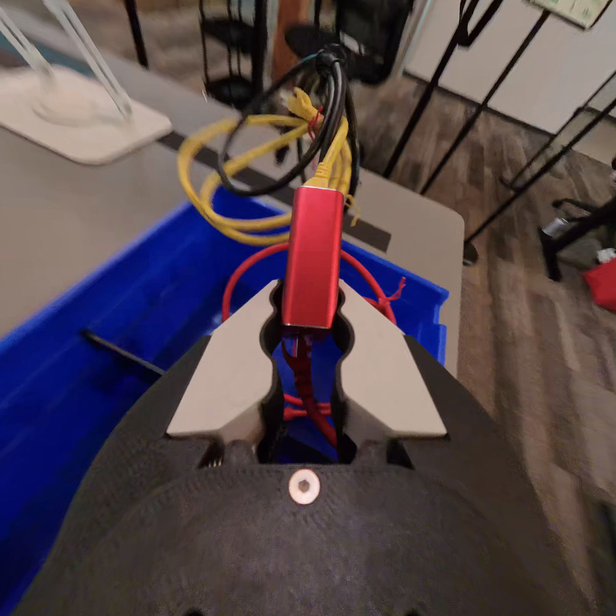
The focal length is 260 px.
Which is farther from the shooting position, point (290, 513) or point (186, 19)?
point (186, 19)

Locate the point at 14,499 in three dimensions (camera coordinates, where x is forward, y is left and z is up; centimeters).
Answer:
(15.2, 17.3, -11.2)

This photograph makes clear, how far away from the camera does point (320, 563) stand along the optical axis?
0.04m

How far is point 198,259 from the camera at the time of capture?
23.6 cm

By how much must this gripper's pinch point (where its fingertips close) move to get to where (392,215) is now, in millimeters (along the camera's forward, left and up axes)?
(273, -138, 138)

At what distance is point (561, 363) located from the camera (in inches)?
51.76

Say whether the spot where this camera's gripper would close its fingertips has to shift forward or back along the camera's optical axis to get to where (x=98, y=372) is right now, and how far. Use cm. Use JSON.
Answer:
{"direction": "forward", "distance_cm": 2.5}

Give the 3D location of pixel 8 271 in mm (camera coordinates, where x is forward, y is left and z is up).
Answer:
(236, 274, 33)

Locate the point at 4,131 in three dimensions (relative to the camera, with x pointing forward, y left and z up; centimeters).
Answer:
(32.8, 38.5, 22.3)

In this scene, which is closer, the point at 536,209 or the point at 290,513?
the point at 290,513

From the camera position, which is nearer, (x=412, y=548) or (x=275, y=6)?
(x=412, y=548)

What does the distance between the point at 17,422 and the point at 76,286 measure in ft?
0.26

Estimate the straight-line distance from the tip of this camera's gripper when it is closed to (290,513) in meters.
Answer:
0.12

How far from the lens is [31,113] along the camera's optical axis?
351mm

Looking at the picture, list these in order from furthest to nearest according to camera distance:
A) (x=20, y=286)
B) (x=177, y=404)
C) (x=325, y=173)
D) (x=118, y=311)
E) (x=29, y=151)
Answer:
(x=29, y=151)
(x=20, y=286)
(x=118, y=311)
(x=325, y=173)
(x=177, y=404)

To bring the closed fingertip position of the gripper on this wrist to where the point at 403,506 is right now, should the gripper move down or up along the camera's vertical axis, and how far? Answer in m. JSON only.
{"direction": "down", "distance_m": 0.051}

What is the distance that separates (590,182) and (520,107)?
1.25 meters

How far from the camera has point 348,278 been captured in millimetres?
227

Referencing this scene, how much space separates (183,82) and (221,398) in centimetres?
269.2

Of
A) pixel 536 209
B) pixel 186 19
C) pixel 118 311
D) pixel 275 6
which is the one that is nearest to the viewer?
pixel 118 311

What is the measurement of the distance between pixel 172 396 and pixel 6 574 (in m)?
0.20

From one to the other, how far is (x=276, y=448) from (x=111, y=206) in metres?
0.33

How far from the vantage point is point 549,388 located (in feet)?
3.97

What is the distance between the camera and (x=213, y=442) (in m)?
0.06

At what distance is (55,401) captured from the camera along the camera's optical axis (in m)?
0.16

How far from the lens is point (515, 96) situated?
3.15m

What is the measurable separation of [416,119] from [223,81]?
1.43 metres
